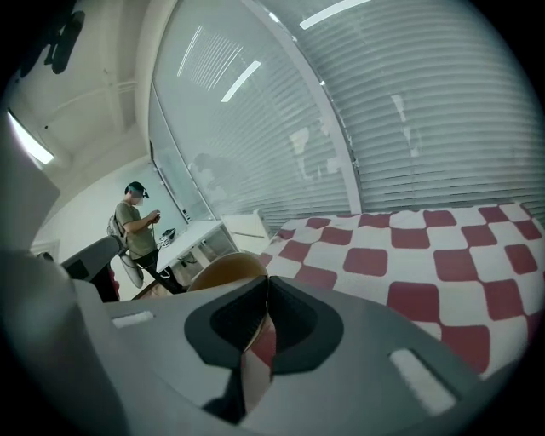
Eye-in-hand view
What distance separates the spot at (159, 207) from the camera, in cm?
210.5 cm, roughly.
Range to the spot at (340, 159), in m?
Estimated at 0.303 m.
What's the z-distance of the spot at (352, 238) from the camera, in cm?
I'd say 26.3 cm.
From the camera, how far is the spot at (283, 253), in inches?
13.0 in or so.
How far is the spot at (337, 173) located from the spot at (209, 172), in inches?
Roughly 28.0 in in a straight line.
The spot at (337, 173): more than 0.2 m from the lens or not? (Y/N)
Y
